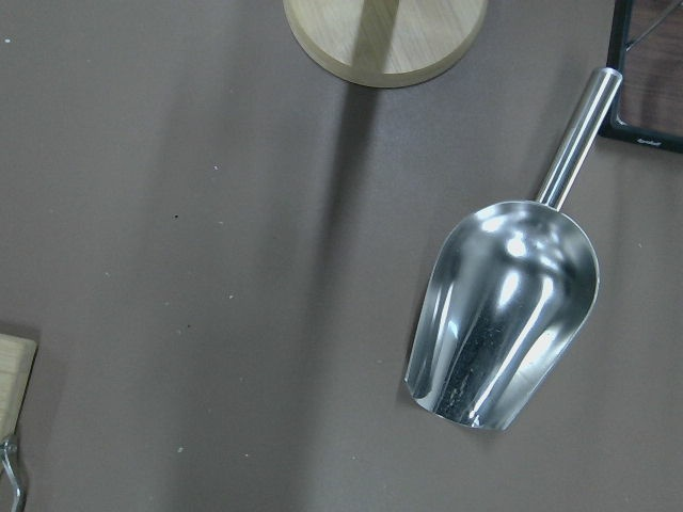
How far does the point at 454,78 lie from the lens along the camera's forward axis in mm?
362

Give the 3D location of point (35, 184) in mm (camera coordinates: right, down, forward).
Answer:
(-216, -50, 346)

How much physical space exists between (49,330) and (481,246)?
11.47 inches

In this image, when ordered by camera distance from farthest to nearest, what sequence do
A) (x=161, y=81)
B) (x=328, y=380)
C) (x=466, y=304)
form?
(x=161, y=81) > (x=328, y=380) > (x=466, y=304)

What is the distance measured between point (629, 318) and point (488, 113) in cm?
17.4

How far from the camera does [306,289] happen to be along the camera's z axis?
1.113ft

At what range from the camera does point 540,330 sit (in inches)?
12.05

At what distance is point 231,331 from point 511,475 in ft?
0.686

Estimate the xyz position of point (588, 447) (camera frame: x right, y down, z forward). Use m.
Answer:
(0.163, 0.129, 0.328)

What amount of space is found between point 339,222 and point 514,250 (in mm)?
118

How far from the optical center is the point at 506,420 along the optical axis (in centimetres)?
30.9

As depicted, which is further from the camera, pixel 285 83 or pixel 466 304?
pixel 285 83

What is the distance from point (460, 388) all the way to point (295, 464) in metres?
0.119

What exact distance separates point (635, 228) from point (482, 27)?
184 millimetres

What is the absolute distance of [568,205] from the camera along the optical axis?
1.153 feet

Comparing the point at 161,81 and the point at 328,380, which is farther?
the point at 161,81

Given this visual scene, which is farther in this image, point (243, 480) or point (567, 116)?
point (567, 116)

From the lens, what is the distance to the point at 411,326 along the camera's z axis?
33.7 cm

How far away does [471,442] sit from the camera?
1.073 feet

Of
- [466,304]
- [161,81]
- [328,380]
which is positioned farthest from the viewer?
[161,81]

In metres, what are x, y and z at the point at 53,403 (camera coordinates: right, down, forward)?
(-0.192, 0.099, 0.326)

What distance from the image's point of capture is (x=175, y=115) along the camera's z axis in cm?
35.5

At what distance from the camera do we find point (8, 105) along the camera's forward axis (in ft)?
1.161
